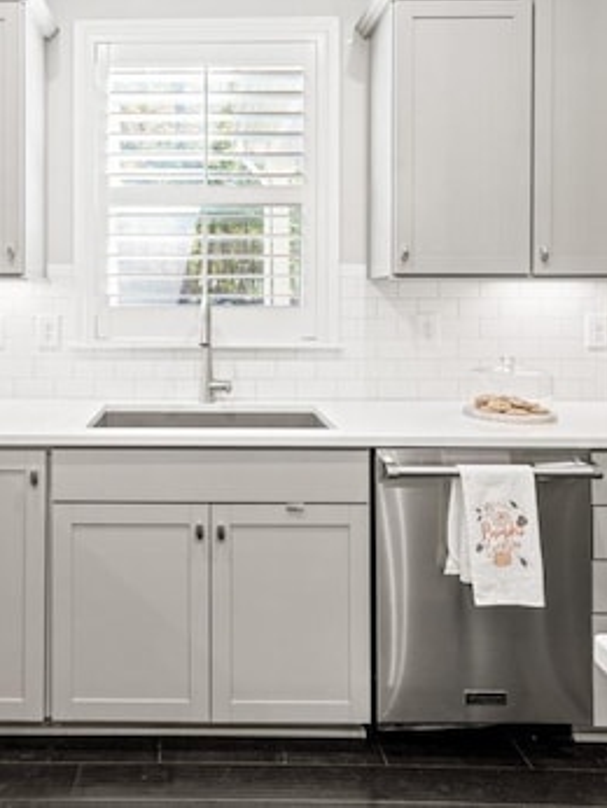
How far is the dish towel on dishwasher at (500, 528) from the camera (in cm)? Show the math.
Edges: (494, 464), (494, 606)
Actual span ≈ 39.3 cm
Apparent span = 606 - 464 = 142 px
Focal length ≈ 810 px
Distance = focal length × actual span / apparent span = 810 × 39.3 / 142 = 224.2 cm
